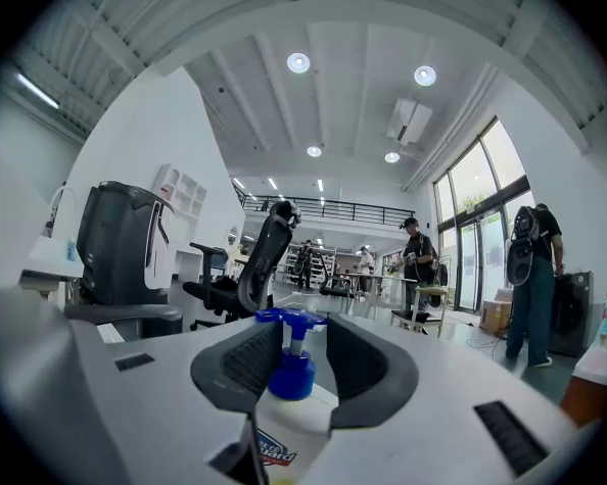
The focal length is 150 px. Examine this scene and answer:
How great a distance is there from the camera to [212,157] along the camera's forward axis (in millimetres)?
2881

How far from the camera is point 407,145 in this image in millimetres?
4229

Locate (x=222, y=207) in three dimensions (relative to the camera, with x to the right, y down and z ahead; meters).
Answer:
(-2.022, -0.856, 3.537)

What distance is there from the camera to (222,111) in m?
4.48

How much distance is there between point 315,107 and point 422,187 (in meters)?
4.92

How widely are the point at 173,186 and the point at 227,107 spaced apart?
4.79 meters

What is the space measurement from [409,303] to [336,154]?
625.8 cm

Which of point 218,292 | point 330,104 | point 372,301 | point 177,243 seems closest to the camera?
point 218,292

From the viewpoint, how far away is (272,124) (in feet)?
16.54

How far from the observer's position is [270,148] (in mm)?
6189

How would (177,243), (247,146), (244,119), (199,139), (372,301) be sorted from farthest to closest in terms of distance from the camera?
1. (247,146)
2. (244,119)
3. (199,139)
4. (177,243)
5. (372,301)

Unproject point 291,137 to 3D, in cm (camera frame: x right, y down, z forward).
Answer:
(-47.5, -415.6, 537.2)

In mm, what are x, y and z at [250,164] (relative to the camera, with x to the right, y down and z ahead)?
(-2354, -3452, 6244)

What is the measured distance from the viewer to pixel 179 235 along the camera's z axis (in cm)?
236.6

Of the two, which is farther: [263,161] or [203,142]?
[263,161]

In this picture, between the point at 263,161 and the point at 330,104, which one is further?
the point at 263,161

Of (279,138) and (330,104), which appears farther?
(279,138)

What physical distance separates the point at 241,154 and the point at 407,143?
6.76 meters

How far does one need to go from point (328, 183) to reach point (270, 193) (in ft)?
8.60

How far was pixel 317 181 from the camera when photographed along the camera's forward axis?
20.625ft

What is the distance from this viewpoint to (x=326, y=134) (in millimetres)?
5095

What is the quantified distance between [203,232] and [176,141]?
183.6 centimetres

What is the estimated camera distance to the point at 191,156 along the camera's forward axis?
233.9 centimetres
